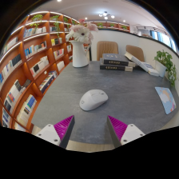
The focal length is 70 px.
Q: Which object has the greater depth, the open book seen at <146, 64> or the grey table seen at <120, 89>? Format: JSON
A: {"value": "open book"}
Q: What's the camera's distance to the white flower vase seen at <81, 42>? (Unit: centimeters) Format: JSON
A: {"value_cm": 34.8}
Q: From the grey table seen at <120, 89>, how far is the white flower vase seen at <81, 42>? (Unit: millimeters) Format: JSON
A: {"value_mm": 346}
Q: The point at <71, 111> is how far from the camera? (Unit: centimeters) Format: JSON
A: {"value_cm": 23.8}
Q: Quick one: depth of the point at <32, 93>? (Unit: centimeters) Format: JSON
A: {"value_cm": 112.4}
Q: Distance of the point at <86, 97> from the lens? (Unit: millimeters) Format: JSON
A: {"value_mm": 238}
